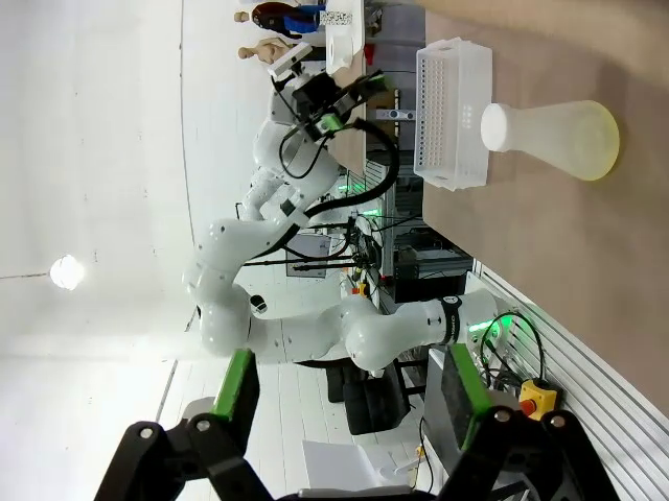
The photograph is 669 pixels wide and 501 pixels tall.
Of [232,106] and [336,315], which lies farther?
[232,106]

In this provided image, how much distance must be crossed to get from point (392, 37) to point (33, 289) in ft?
17.471

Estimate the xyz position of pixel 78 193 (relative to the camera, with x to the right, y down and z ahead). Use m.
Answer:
(-3.146, -0.773, 3.839)

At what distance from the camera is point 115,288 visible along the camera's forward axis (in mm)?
4261

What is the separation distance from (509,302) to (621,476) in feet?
1.607

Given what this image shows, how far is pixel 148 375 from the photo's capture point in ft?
9.749

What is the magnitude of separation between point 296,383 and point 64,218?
11.574 ft

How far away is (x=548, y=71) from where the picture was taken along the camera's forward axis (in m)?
0.456

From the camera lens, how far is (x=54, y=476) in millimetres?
1734

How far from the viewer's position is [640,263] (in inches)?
13.30

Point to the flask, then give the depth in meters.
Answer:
(554, 135), 0.340 meters

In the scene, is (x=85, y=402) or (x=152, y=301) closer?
(x=85, y=402)

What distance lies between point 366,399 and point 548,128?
2.430 meters

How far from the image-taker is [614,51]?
322 millimetres

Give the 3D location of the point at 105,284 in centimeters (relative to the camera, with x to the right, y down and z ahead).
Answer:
(-295.5, 35.3, 421.0)

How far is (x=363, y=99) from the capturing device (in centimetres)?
53.3

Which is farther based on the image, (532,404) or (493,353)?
(493,353)

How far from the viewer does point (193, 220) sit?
430.5 centimetres
